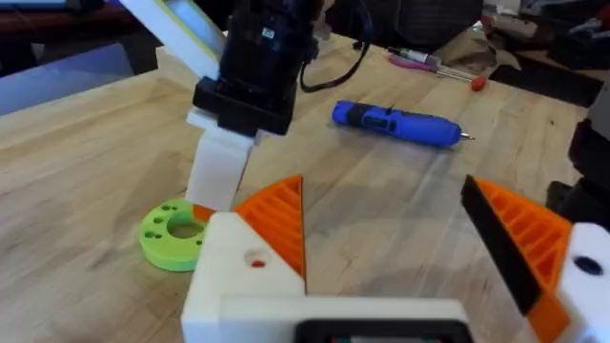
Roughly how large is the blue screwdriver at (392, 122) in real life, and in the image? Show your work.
Actual span ≈ 23.3 cm
Edges: (332, 110), (472, 138)
Span in the image = √((472 - 332)² + (138 - 110)²) = 143 px
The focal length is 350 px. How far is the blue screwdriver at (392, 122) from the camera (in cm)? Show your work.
Depth = focal length × actual span / span in the image = 350 × 23.3 / 143 = 57.0 cm
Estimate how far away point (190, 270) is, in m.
0.328
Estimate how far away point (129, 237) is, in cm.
35.2
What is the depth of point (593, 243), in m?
0.134
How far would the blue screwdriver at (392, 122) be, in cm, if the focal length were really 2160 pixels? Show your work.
Depth = focal length × actual span / span in the image = 2160 × 23.3 / 143 = 351.9 cm
